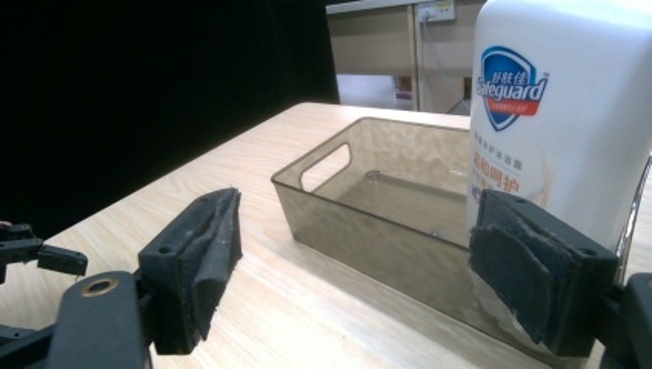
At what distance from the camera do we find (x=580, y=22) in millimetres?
120

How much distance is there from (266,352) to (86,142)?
3.838 feet

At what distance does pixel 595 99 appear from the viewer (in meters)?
0.12

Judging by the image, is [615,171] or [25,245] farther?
[25,245]

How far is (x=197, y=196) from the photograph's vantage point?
489 mm

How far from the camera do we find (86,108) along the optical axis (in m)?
1.09

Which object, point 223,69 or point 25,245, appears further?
point 223,69

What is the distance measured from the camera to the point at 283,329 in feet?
0.88

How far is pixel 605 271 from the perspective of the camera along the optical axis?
0.06 metres

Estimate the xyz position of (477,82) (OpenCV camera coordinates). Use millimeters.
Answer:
(84, -57, 184)

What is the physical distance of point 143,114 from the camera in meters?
1.22

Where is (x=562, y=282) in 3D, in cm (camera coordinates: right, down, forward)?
(4.8, 2.0, 6.8)

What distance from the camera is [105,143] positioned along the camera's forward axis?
3.780ft

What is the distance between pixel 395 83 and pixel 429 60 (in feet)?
2.02

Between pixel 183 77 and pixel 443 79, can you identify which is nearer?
pixel 183 77

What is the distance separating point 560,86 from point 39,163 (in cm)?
133.0

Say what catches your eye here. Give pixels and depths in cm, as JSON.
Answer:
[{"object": "bin", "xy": [368, 239], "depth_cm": 26.1}, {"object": "bottle", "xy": [537, 116], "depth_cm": 14.5}]

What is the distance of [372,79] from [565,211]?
8.649 feet
